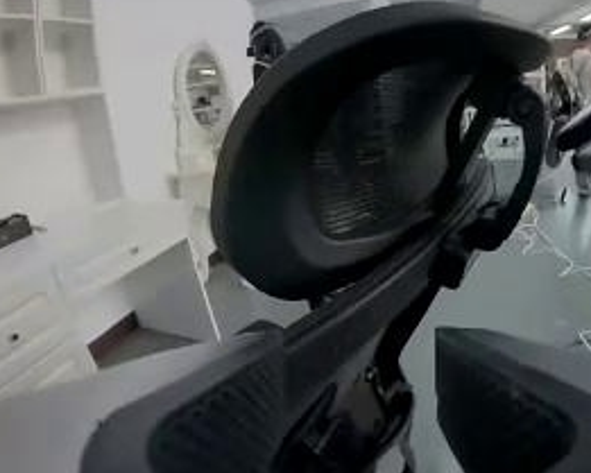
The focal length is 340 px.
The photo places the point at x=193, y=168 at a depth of 2.15 m.
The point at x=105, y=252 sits 1.14 m from the camera.
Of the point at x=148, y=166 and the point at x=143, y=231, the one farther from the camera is the point at x=148, y=166.
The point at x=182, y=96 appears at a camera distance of 2.12 m.
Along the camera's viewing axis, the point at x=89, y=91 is 1.38 m out.
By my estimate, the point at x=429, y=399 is 1.16 m from the camera.
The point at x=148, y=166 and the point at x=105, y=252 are 0.98 m apart.
